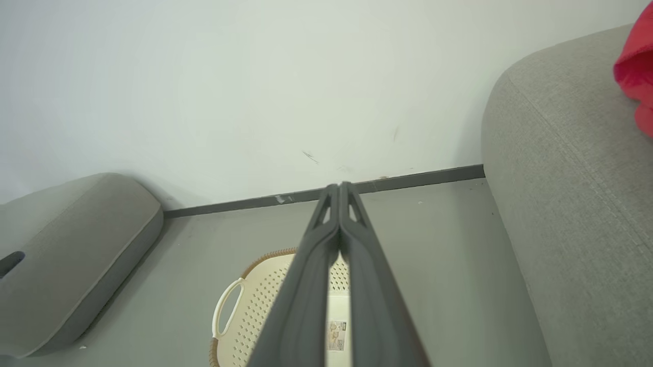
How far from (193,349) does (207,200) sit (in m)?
0.565

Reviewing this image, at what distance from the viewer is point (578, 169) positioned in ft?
0.747

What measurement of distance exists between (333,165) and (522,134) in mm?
496

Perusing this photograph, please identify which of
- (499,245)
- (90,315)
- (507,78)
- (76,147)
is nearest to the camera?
(507,78)

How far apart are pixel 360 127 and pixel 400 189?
9.50 inches

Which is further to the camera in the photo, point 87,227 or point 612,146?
point 87,227

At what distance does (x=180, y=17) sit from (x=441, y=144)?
0.675 metres

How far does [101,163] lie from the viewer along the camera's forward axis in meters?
1.048

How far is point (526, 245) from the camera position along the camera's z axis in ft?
1.058

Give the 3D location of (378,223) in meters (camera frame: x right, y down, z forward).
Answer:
(0.142, 0.119, 0.696)

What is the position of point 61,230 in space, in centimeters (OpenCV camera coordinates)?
(-83.1, 15.8, 76.1)

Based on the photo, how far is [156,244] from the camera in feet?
3.504

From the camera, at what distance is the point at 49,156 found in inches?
43.50

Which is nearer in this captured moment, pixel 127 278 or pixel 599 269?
pixel 599 269

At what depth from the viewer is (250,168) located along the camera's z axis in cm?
85.1

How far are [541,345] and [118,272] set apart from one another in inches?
47.40

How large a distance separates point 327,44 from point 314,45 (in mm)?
29

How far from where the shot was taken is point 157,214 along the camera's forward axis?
1081 mm

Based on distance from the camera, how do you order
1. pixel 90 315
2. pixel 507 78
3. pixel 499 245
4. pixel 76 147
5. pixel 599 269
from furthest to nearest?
pixel 76 147, pixel 90 315, pixel 499 245, pixel 507 78, pixel 599 269

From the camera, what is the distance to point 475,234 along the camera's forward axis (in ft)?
1.873

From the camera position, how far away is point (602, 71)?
0.878 ft

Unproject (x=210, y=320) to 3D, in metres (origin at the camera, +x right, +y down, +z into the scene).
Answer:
(-0.313, 0.377, 0.672)

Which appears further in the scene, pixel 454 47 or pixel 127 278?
pixel 127 278
